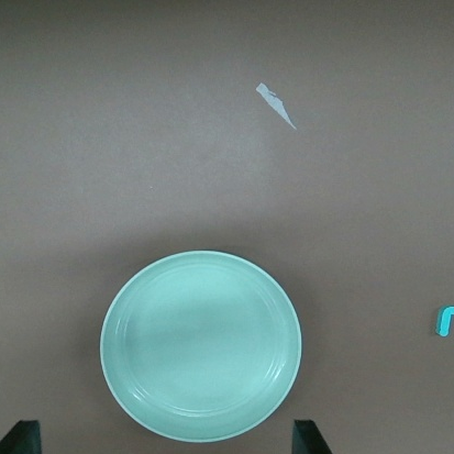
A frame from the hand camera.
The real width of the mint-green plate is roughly 196 mm.
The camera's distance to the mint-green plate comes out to 439 mm.
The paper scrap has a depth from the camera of 403 mm.
